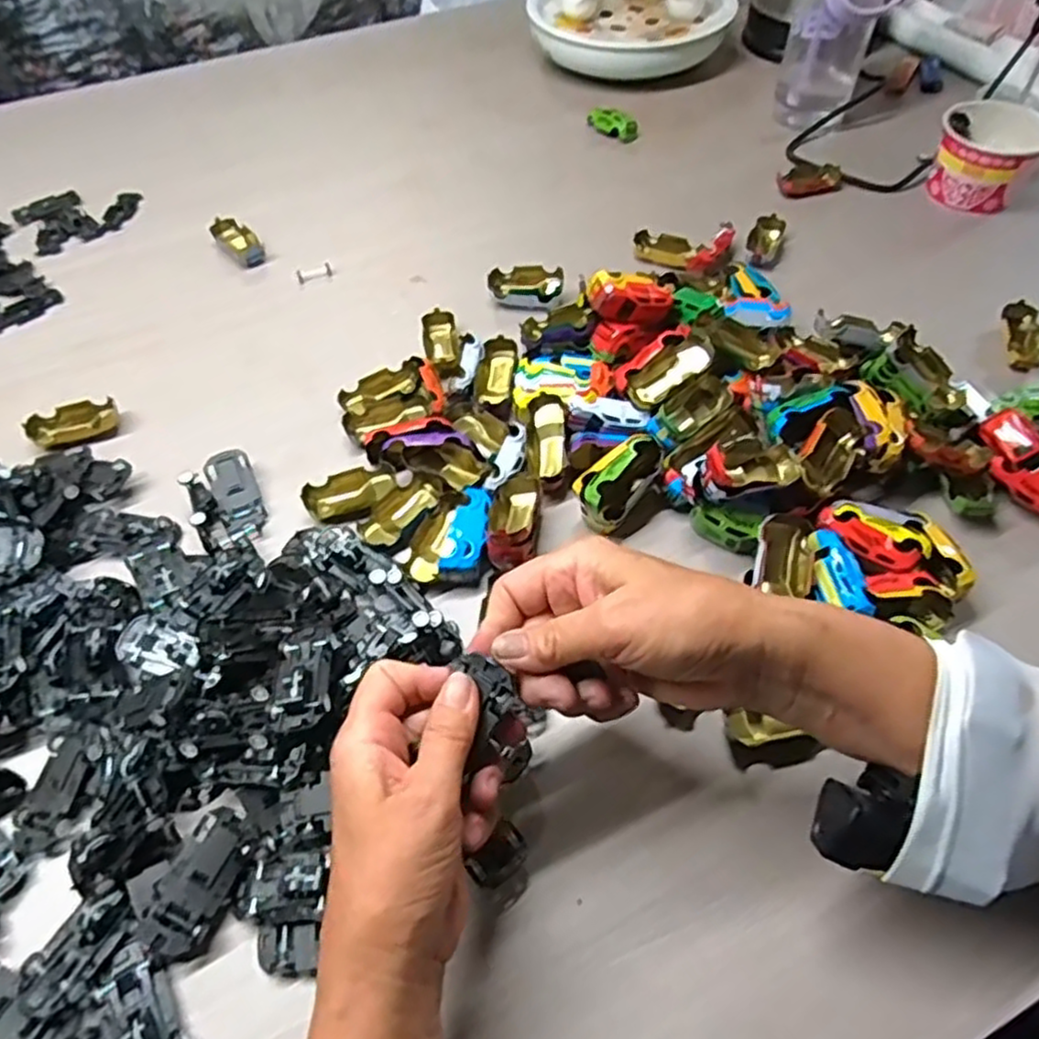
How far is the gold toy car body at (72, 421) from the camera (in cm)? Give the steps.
Endpoints: (26, 435), (120, 414)
Real span ≈ 7.4 cm
Apparent span = sqrt((120 - 26)^2 + (435 - 414)^2) = 96 px
Focal length ≈ 720 px
Depth = focal length * real span / apparent span = 720 * 7.4 / 96 = 55.5 cm
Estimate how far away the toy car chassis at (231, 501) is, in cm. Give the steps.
Endpoints: (220, 452), (254, 539)
Real span ≈ 6.6 cm
Apparent span = sqrt((254 - 220)^2 + (539 - 452)^2) = 93 px
Depth = focal length * real span / apparent span = 720 * 6.6 / 93 = 51.1 cm
